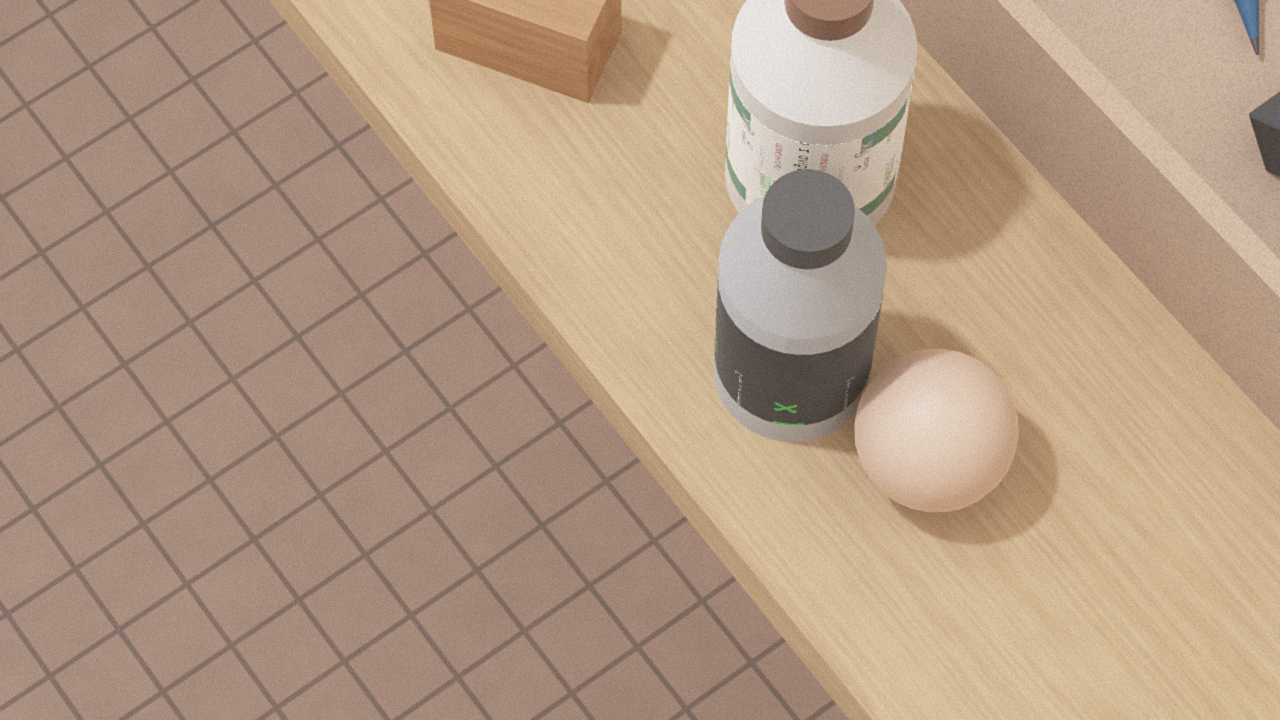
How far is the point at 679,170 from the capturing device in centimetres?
113.2

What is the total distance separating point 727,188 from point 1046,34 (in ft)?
0.442

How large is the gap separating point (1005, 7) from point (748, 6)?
0.312ft

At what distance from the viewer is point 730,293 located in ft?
3.322

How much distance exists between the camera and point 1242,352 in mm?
1076

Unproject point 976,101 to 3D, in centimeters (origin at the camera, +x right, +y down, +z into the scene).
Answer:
(12.6, -9.7, 114.2)

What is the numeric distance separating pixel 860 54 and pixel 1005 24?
82mm

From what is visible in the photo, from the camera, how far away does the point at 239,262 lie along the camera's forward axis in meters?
2.086

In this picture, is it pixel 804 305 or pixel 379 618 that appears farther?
pixel 379 618

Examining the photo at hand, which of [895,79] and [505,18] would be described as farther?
[505,18]

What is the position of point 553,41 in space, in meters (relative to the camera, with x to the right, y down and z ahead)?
(-0.032, -0.116, 1.112)

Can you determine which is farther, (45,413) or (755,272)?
(45,413)

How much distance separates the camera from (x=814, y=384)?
1042mm

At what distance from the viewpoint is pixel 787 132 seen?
1043mm

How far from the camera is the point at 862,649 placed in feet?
3.457

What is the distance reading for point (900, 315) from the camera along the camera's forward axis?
1.107 metres

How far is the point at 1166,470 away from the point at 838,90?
0.185 metres

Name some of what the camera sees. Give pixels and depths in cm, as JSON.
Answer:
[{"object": "bottle", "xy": [798, 308], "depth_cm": 100.1}]
